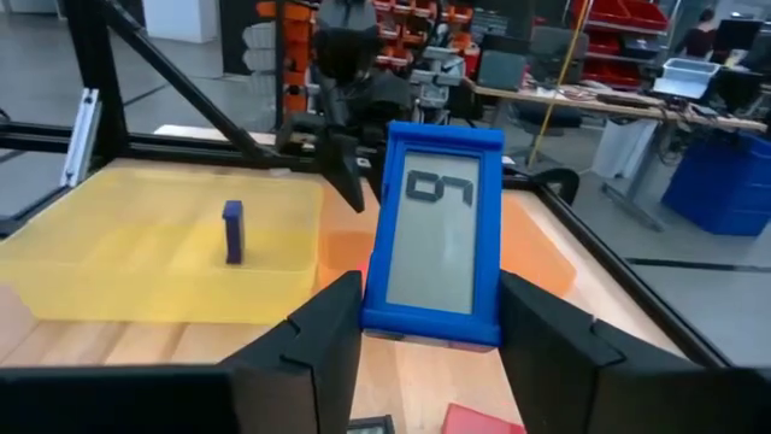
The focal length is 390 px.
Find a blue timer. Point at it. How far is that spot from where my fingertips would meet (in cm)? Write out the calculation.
Where the fingertips would meet: pixel (424, 286), depth ≈ 10.9 cm
Blue timer: pixel (435, 261), depth ≈ 10.0 cm
Ahead = object depth − fingertip depth = 10.0 − 10.9 = -0.9 cm
Right of the fingertips ≈ 0.2 cm
Down from the fingertips ≈ -0.8 cm
Distance = √(ahead² + right² + down²) = √((-0.9)² + 0.2² + (-0.8)²) = 1.2 cm
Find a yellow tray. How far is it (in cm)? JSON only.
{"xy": [116, 257], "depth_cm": 41.4}
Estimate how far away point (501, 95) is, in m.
2.106
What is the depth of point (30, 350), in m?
0.306
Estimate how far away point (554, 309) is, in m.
0.079
